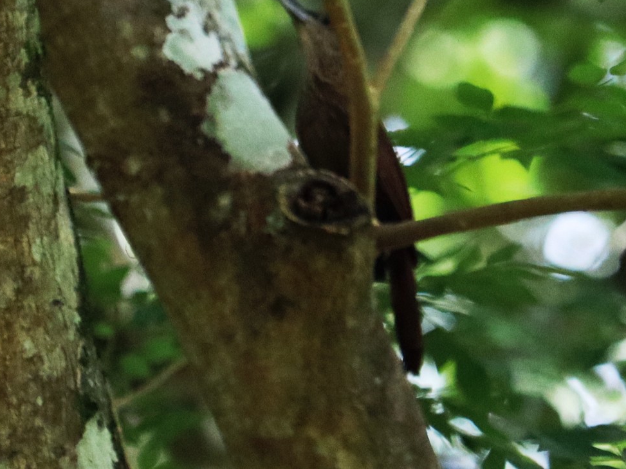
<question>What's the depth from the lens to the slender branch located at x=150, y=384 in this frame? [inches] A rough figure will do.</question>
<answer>About 40 in from the camera.</answer>
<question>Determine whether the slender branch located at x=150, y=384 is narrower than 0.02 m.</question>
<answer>yes</answer>
